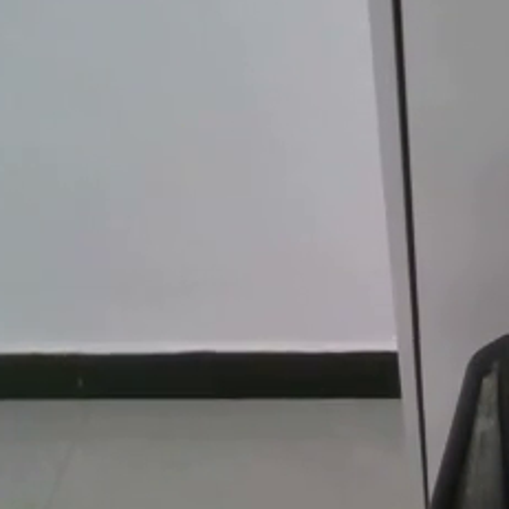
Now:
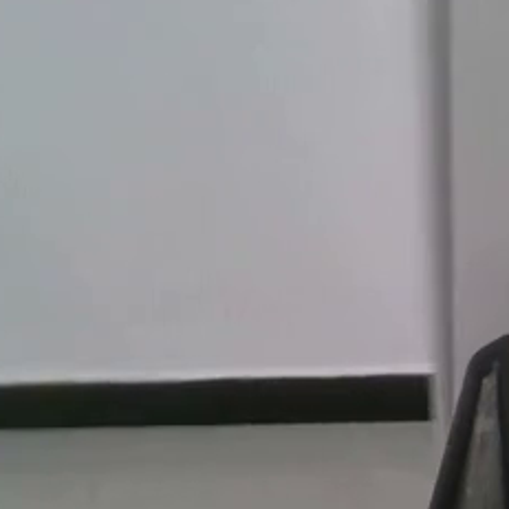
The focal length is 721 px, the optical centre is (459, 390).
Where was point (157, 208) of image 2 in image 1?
[107, 173]
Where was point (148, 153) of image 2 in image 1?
[92, 112]
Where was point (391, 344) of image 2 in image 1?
[372, 322]
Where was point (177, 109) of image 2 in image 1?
[120, 62]
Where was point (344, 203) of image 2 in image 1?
[316, 172]
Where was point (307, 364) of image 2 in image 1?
[282, 341]
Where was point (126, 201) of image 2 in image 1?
[72, 165]
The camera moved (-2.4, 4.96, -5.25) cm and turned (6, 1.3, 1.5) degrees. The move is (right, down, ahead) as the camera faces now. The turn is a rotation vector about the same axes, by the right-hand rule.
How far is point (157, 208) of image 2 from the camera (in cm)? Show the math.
Match in image 1: (107, 173)
Lens distortion: small
Corrected for the turn = (107, 173) rotated by (-6, -1.3, -1.5) degrees = (91, 260)
Parallax in x = 91 - 157 = -66 px
Pixels from centre = 91 - 459 = -368 px
Depth = (focal length × move right - pixels from centre × move ahead) / parallax = (721 × (-2.4) - (-368) × (-5.25)) / (-66) = (-1730.4 - 1932) / (-66) = -3662.4 / (-66) = 55.5 cm
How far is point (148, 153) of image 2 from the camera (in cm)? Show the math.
Match in image 1: (92, 112)
Lens distortion: small
Corrected for the turn = (92, 112) rotated by (-6, -1.3, -1.5) degrees = (78, 203)
Parallax in x = 78 - 148 = -70 px
Pixels from centre = 78 - 459 = -381 px
Depth = (focal length × move right - pixels from centre × move ahead) / parallax = (721 × (-2.4) - (-381) × (-5.25)) / (-70) = (-1730.4 - 2000.25) / (-70) = -3730.65 / (-70) = 53.3 cm
